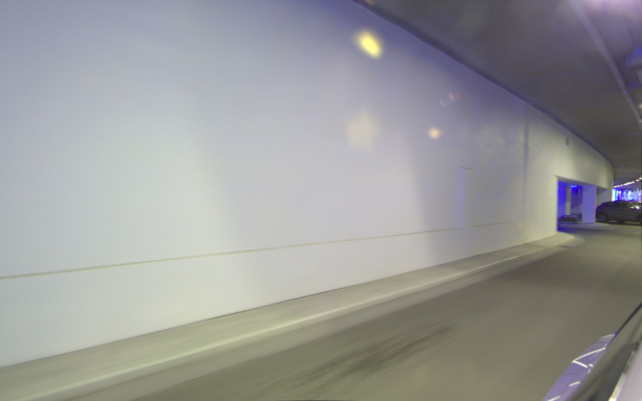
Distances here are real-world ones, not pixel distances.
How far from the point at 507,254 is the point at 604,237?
8277 millimetres

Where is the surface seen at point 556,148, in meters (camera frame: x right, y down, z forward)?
(9.16, -1.75, 12.68)

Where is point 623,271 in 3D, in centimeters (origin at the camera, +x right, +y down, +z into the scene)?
(637, 150, 688)

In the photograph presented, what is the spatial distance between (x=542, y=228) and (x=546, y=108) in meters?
4.00

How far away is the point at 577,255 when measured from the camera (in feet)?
29.0

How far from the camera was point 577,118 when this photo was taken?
41.1 ft

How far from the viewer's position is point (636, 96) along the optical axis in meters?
9.52

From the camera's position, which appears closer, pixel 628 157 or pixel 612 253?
pixel 612 253

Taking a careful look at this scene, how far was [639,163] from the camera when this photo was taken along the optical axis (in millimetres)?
28898

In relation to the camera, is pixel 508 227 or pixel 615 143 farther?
pixel 615 143

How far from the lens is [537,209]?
11.3 meters

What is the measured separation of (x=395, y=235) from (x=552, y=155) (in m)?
9.83

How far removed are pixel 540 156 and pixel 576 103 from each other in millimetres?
1849

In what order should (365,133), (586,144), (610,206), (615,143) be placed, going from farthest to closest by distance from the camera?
1. (610,206)
2. (615,143)
3. (586,144)
4. (365,133)

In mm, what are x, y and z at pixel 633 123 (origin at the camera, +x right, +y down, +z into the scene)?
(12808, -2852, 13427)

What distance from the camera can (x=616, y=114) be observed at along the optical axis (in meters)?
12.1

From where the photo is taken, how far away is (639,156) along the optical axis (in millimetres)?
23689

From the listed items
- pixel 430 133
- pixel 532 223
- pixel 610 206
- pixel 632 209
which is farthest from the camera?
pixel 610 206

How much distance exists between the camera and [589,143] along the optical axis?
56.9 feet

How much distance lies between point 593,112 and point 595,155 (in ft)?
29.8

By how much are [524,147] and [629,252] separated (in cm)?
393

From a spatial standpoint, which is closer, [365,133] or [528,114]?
[365,133]

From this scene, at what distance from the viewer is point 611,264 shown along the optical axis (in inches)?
301
